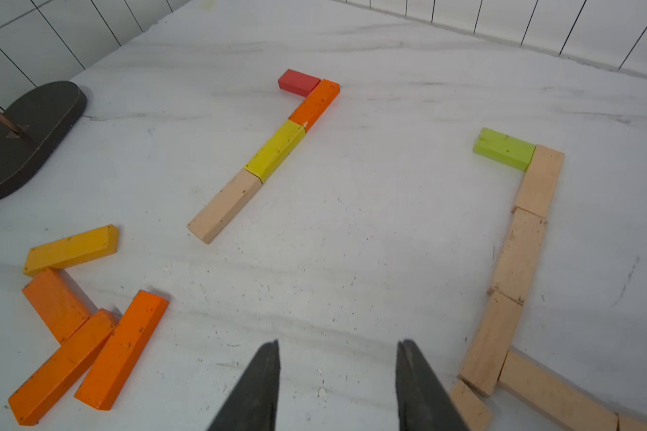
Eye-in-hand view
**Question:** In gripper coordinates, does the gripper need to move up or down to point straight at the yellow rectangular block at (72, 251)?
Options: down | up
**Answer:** down

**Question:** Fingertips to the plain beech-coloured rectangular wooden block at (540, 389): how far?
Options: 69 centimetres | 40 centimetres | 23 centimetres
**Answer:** 23 centimetres

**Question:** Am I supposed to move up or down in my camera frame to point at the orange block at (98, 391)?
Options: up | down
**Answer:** down

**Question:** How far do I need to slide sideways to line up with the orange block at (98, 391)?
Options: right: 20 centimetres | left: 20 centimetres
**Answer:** left: 20 centimetres

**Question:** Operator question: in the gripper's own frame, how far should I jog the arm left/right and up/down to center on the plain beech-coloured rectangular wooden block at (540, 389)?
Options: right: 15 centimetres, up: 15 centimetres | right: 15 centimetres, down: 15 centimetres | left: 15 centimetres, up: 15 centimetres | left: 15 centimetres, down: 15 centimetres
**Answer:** right: 15 centimetres, down: 15 centimetres

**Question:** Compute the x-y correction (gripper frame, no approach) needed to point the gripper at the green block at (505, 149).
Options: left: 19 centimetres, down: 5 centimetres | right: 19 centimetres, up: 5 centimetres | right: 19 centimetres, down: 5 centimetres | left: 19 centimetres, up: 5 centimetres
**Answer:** right: 19 centimetres, down: 5 centimetres

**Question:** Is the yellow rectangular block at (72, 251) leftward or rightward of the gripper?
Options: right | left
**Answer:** left

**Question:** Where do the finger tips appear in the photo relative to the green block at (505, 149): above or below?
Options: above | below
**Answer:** below

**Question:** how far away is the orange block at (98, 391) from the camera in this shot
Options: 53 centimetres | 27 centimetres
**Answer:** 27 centimetres

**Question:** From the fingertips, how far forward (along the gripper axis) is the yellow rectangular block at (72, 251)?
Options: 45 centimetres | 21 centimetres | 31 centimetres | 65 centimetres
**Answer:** 21 centimetres

